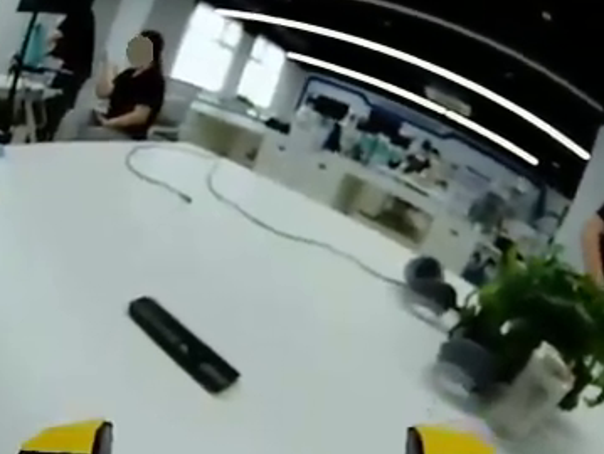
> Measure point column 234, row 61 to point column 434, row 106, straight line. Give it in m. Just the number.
3.201
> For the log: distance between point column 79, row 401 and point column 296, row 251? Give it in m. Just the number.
0.547
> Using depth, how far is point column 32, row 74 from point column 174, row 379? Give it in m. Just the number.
2.427
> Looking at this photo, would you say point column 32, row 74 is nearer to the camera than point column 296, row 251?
No.
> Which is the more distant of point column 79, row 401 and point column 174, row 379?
point column 174, row 379
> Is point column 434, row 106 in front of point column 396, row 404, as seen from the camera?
No.
